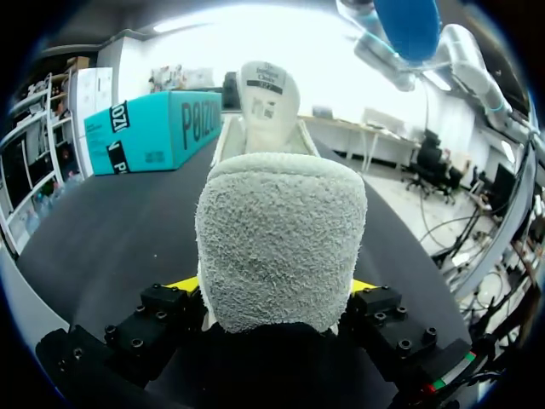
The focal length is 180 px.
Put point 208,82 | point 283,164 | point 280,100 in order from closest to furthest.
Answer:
1. point 283,164
2. point 280,100
3. point 208,82

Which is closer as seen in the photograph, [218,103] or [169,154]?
[169,154]

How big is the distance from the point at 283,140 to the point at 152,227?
174mm

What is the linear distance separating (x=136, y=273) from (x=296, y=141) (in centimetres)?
18.0

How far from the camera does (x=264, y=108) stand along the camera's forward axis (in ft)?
0.40

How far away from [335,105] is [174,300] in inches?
131.52

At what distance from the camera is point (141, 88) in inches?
83.73

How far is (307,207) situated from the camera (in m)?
0.05

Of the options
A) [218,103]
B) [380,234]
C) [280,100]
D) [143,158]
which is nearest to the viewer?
[280,100]

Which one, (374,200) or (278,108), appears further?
(374,200)

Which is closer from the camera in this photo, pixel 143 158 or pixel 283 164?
pixel 283 164

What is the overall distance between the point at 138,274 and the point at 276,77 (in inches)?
8.11

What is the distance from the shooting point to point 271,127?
12.6 cm

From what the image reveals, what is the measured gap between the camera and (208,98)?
1.383 feet

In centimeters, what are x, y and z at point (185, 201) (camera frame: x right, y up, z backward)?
(-12.1, 1.0, -22.8)

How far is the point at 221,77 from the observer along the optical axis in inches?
85.81

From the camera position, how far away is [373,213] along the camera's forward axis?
24.8 cm

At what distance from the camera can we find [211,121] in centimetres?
48.9

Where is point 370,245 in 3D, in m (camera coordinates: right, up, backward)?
(0.116, -0.043, -0.186)

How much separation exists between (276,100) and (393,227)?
0.755 feet

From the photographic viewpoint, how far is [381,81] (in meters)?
2.31

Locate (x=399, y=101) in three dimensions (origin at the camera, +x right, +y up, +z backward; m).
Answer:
(2.606, 2.199, -2.501)

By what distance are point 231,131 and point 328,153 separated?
447 millimetres
